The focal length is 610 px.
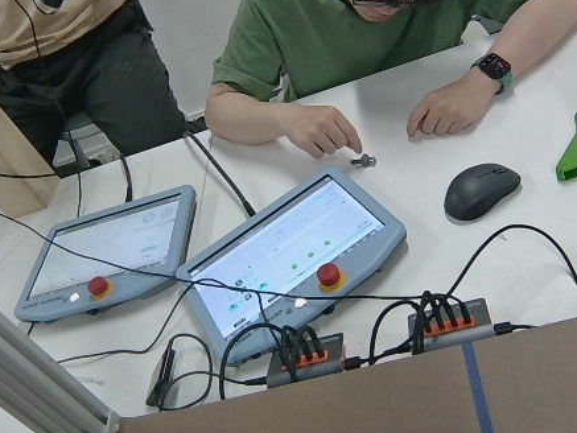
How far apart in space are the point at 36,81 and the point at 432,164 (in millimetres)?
1031

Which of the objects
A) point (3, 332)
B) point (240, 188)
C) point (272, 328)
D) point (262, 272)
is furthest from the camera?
point (240, 188)

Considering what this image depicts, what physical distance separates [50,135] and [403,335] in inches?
45.17

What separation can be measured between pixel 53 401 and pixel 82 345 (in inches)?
14.38

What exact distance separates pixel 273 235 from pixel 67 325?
36.7 cm

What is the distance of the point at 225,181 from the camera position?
3.591ft

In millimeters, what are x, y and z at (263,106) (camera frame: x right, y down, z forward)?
(-43, -191, 1050)

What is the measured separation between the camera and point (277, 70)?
113.6 centimetres

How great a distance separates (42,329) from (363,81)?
0.70 meters

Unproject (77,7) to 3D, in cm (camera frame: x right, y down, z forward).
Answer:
(-50.7, -50.3, 146.1)

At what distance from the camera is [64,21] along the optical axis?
4.766 feet

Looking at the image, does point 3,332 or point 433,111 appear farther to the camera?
point 433,111

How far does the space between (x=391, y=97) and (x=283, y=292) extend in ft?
1.47

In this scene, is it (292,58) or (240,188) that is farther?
(292,58)

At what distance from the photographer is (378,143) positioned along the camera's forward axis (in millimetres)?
998

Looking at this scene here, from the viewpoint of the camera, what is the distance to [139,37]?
5.055 feet

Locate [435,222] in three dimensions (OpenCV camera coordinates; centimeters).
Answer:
(20.2, 0.8, 83.4)

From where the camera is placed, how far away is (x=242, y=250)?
89.8cm

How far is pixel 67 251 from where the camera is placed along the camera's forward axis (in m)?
1.07

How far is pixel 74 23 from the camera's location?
1.46 meters

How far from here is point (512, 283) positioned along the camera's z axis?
0.72 meters

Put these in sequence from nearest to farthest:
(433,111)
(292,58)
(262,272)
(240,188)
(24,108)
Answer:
(262,272) → (433,111) → (240,188) → (292,58) → (24,108)
